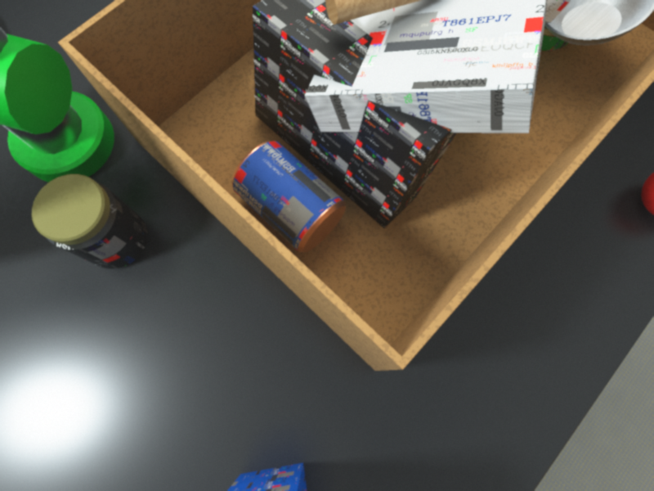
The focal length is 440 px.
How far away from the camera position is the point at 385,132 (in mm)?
392

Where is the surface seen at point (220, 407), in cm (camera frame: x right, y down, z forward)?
(-11.2, 17.1, 46.2)

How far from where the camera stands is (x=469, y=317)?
0.492 m

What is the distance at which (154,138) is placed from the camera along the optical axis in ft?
1.279

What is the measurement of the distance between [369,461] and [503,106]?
359 millimetres

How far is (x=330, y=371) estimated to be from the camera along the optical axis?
0.474 meters

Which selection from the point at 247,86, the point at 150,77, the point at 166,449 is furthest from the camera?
the point at 247,86

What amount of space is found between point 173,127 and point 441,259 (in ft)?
1.201

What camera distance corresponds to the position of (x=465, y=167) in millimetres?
540

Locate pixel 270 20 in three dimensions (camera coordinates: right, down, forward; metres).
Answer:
(-0.052, -0.206, 0.403)

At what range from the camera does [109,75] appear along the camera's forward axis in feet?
1.454

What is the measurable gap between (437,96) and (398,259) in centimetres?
20.5

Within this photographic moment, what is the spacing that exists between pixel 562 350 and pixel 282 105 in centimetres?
40.9

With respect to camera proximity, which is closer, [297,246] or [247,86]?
[297,246]

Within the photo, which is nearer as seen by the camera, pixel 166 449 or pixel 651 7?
pixel 166 449

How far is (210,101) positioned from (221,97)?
15 mm

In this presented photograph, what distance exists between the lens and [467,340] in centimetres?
48.4

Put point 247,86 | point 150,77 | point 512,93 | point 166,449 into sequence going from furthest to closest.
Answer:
point 247,86, point 150,77, point 166,449, point 512,93

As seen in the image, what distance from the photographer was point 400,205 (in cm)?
46.9

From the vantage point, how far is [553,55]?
58.7 cm

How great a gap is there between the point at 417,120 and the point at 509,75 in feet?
0.258

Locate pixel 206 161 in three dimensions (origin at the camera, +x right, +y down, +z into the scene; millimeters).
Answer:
(-148, -103, 538)
